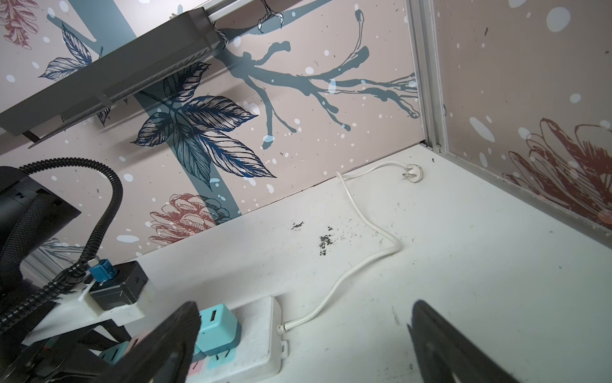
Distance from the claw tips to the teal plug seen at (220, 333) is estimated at 7.5 inches.
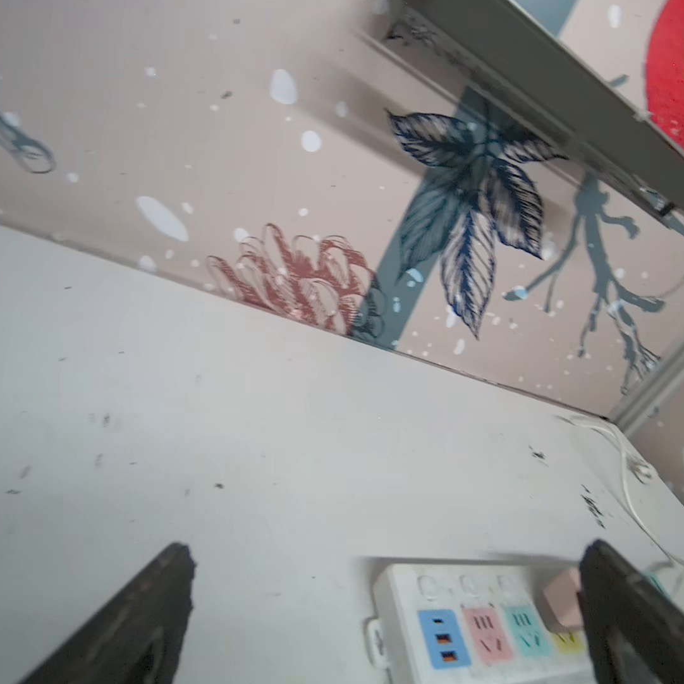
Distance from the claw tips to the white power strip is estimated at 10.6 inches.
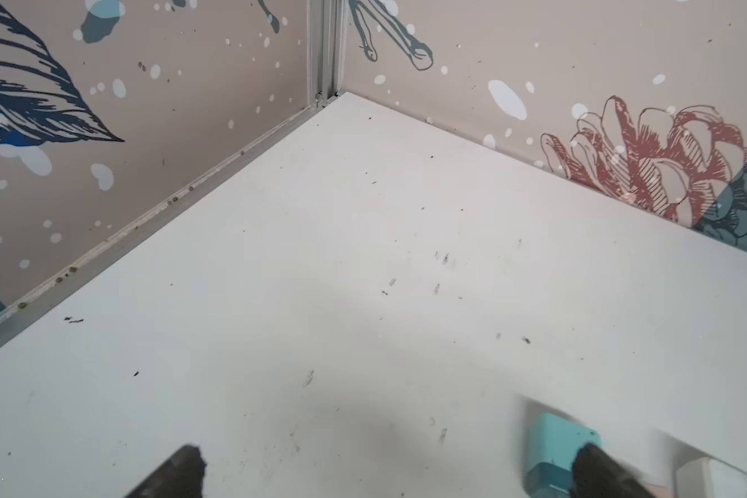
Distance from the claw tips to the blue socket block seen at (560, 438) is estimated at 7.6 inches.
